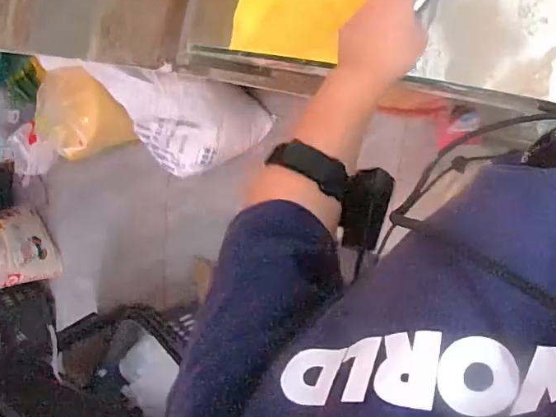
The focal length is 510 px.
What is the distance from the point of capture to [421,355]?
185mm

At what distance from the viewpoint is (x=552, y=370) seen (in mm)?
168

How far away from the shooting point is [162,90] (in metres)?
1.350

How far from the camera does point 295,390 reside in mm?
214

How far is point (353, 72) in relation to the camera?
15.44 inches

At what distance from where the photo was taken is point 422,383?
17.9cm

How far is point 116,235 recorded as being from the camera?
6.395ft

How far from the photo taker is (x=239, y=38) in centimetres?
71.4
